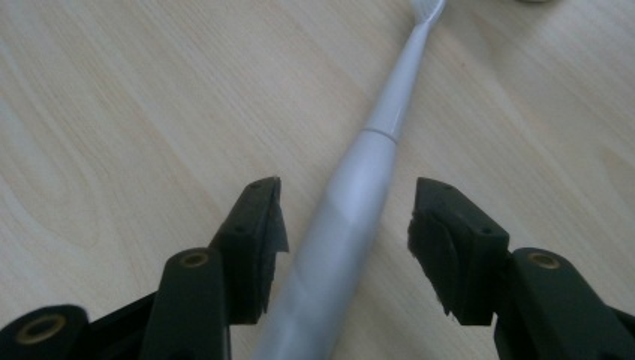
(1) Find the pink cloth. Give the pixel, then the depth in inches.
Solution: I can't spot any pink cloth.
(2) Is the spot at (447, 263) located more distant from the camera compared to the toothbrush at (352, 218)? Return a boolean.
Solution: false
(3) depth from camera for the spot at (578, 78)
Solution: 6.0 inches
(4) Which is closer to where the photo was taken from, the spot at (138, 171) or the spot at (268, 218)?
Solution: the spot at (268, 218)
